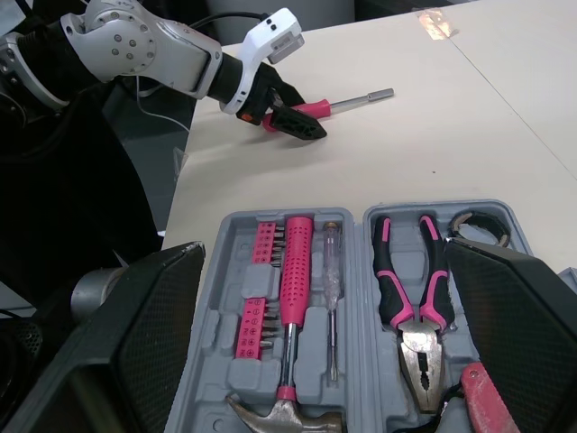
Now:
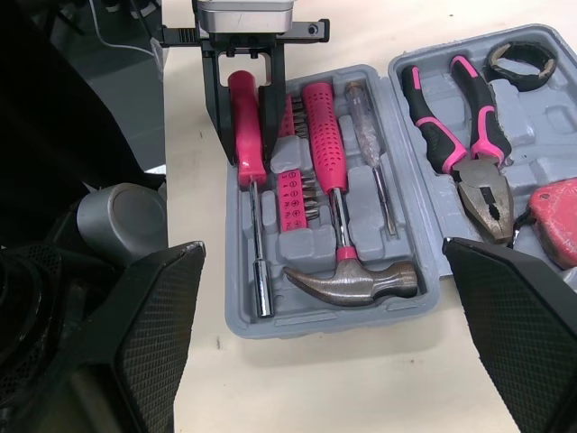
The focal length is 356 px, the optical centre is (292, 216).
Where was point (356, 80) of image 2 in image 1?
[334, 221]
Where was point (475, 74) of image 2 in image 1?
[436, 237]
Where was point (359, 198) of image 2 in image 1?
[309, 338]
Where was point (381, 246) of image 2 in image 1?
[319, 392]
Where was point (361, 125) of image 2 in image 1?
[328, 266]
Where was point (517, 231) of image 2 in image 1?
[446, 402]
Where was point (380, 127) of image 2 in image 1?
[343, 272]
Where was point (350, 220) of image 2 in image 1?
[297, 359]
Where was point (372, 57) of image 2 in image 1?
[356, 197]
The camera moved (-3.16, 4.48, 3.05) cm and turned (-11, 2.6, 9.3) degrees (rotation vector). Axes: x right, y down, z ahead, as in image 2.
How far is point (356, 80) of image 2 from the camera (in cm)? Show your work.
Match in image 1: (334, 221)
Lens distortion: small
With the camera's turn undone = (334, 221) rotated by (11, -2.6, -9.3) degrees = (313, 147)
Shift in y = 147 - 80 = 67 px
Pixels from centre = 147 - 216 = -69 px
Depth = (focal length * move down - pixels from centre * move ahead) / shift = (356 * 4.48 - (-69) * 3.05) / 67 = (1594.88 - (-210.45)) / 67 = 1805.33 / 67 = 26.9 cm
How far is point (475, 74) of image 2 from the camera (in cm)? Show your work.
Match in image 1: (436, 237)
Lens distortion: small
With the camera's turn undone = (436, 237) rotated by (11, -2.6, -9.3) degrees = (415, 147)
Shift in y = 147 - 74 = 73 px
Pixels from centre = 147 - 216 = -69 px
Depth = (focal length * move down - pixels from centre * move ahead) / shift = (356 * 4.48 - (-69) * 3.05) / 73 = (1594.88 - (-210.45)) / 73 = 1805.33 / 73 = 24.7 cm
